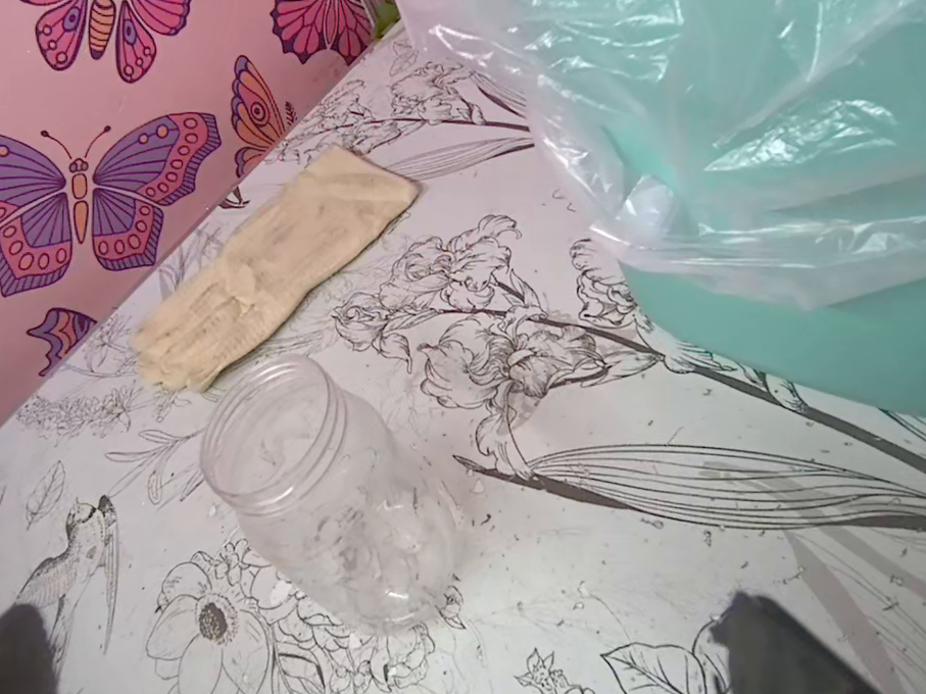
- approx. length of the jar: 136 millimetres
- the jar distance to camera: 274 millimetres
